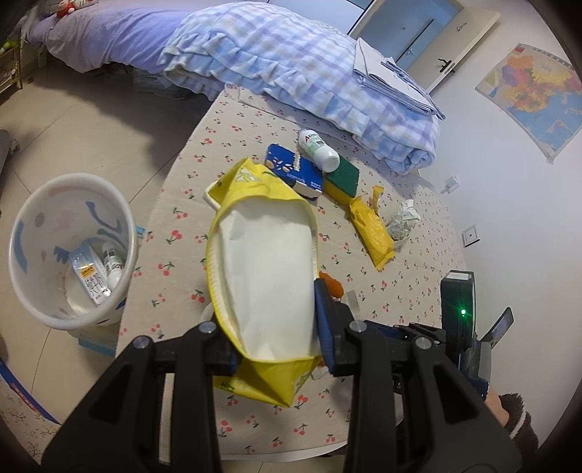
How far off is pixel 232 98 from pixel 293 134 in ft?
0.459

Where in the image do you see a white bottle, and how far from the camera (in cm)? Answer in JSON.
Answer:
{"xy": [318, 149], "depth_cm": 31.9}

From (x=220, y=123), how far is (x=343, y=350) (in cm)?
35.3

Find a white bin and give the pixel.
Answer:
[69, 251]

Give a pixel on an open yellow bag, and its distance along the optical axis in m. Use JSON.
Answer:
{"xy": [260, 269], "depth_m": 0.098}

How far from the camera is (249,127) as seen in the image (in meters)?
0.349

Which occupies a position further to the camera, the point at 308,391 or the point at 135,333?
the point at 308,391

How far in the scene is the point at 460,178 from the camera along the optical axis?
957 mm

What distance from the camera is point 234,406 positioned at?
0.516 ft

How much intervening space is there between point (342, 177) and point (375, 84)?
0.244 metres

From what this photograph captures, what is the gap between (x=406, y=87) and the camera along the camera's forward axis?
381 millimetres

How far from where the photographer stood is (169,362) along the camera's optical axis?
0.062 m

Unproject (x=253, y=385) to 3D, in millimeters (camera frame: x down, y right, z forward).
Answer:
(67, -12, 79)

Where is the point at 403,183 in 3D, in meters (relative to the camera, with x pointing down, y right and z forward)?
(-0.121, 0.319, 0.523)

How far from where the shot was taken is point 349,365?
6.4 cm

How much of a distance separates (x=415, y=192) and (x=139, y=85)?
108.1 centimetres

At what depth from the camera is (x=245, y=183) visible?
0.111m

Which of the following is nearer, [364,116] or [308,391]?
[308,391]

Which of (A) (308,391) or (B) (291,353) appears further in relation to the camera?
(A) (308,391)

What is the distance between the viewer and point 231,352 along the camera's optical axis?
0.235 ft
